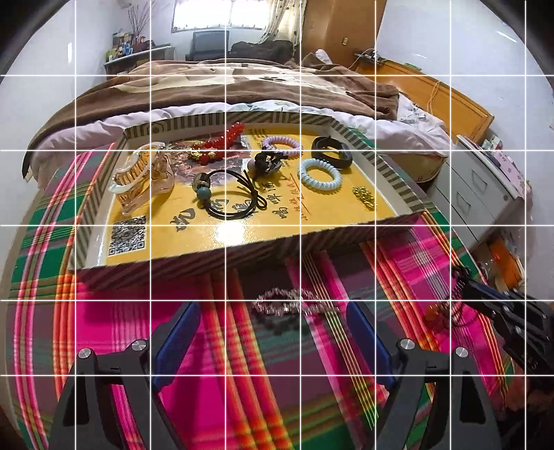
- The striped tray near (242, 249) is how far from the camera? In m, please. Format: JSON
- {"value_m": 0.131}
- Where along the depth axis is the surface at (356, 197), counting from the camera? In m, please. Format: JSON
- {"value_m": 0.228}
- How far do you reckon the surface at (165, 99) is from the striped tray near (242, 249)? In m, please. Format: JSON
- {"value_m": 0.639}
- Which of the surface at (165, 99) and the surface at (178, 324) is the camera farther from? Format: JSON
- {"value": "surface at (165, 99)"}
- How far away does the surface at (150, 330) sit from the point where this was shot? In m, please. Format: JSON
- {"value_m": 0.116}
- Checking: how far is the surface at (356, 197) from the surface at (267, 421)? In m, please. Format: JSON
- {"value_m": 0.229}
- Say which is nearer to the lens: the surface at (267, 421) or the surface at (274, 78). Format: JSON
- {"value": "surface at (267, 421)"}
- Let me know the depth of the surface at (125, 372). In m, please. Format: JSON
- {"value_m": 0.052}
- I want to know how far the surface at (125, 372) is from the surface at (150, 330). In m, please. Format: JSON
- {"value_m": 0.072}
